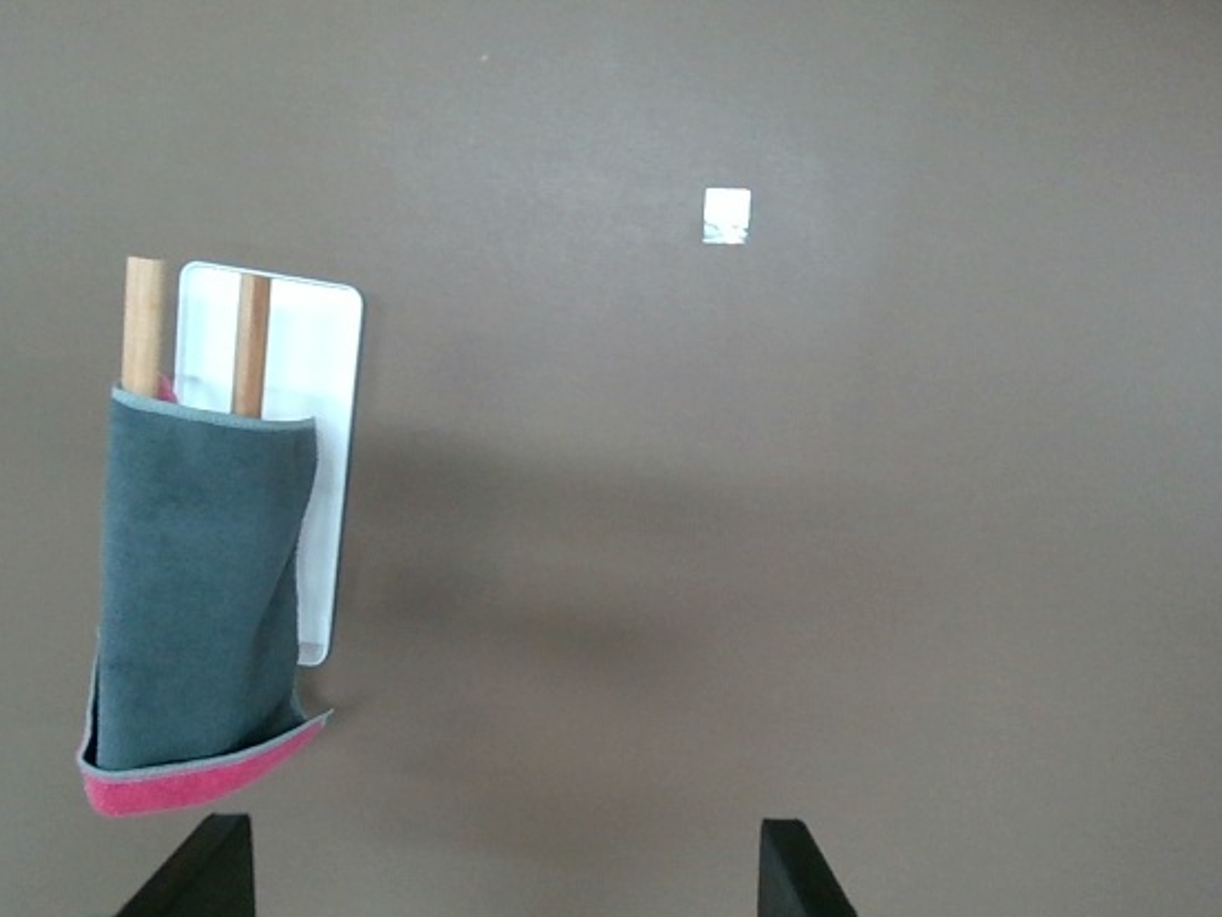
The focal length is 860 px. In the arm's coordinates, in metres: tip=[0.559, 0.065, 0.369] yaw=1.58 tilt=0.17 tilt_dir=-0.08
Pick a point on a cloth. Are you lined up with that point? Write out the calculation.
Cloth: pixel (191, 610)
Going straight down, the gripper lands at: (556, 452)
Error right in the image ≈ -0.180 m
Error up in the image ≈ -0.052 m
Image right, in the arm's axes = (cos(yaw), sin(yaw)) = (cos(1.58), sin(1.58)) = (-0.009, 1.000)
Image up, in the arm's axes = (-sin(yaw), cos(yaw)) = (-1.000, -0.009)
Move = error right × image right + error up × image up = -0.180 × (-0.009, 1.000) + (-0.052) × (-1.000, -0.009) = (0.054, -0.180) m
Goal = tip + move = (0.559, 0.065) + (0.054, -0.180) = (0.613, -0.115) m
Distance to move = √(0.054² + (-0.180)²) = 0.188 m
Lined up (within 0.02 m)? 0.188 ≥ 0.02, so no
